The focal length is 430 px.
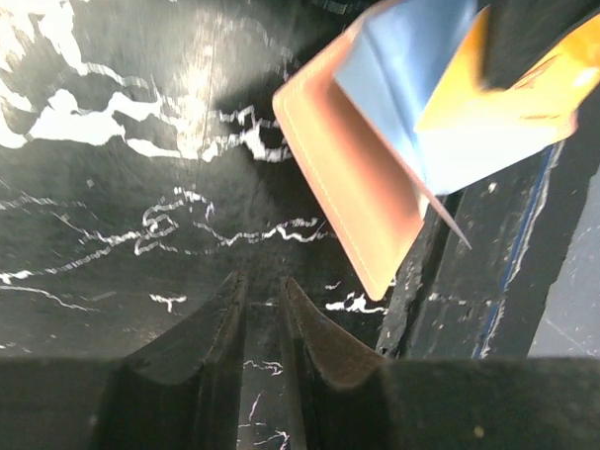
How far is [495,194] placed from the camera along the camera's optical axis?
0.282 m

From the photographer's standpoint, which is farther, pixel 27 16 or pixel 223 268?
pixel 223 268

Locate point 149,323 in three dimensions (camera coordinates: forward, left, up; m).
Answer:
(0.189, 0.069, -0.045)

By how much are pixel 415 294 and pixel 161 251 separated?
164mm

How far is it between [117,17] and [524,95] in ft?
0.558

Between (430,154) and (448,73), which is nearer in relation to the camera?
(448,73)

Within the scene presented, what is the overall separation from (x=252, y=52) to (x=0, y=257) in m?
0.130

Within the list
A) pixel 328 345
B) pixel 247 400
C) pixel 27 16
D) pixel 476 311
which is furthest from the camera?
pixel 476 311

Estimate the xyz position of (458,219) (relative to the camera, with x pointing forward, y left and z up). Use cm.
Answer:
(27.3, -9.8, 0.4)

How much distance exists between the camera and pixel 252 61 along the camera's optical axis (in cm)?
18.3

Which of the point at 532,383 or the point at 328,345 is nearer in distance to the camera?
the point at 532,383

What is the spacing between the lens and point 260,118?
0.625 feet

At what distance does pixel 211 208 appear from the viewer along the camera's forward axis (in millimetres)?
190

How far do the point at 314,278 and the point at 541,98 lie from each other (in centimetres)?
13.3

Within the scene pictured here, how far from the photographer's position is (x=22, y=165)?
0.493 ft

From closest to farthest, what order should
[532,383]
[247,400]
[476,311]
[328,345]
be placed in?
[532,383]
[328,345]
[247,400]
[476,311]

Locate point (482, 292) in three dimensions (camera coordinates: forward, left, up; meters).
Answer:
(0.297, -0.123, -0.046)

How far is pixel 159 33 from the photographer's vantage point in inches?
6.38

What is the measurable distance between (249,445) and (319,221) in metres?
0.132

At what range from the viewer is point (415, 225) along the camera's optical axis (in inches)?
8.56

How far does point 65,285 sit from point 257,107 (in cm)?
11.1

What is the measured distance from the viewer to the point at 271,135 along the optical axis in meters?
0.195

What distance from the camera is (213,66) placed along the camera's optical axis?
0.574 ft
